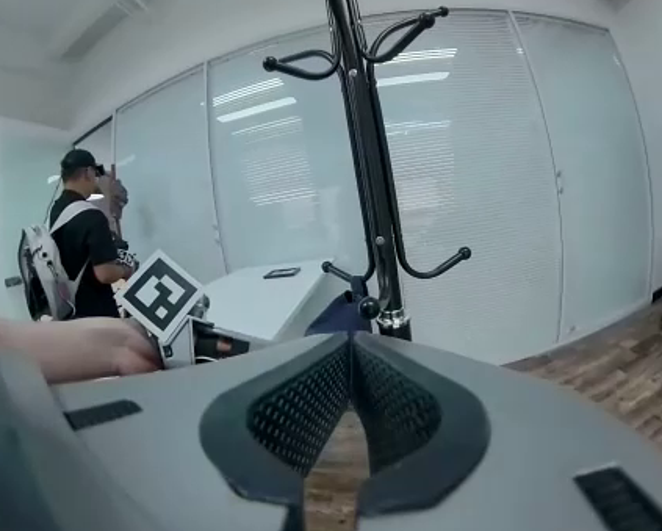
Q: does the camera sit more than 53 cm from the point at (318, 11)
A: yes
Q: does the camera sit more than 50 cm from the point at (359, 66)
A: no
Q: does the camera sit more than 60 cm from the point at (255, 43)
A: yes
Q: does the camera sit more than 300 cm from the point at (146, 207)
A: no
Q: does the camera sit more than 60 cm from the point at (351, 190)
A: yes
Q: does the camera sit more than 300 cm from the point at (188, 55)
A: no
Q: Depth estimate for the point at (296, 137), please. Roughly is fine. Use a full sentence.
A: The distance between the lens and the point at (296, 137) is 117 cm.
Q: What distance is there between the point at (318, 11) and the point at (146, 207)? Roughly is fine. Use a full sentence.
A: Measured point to point, the point at (318, 11) and the point at (146, 207) are 175 cm apart.
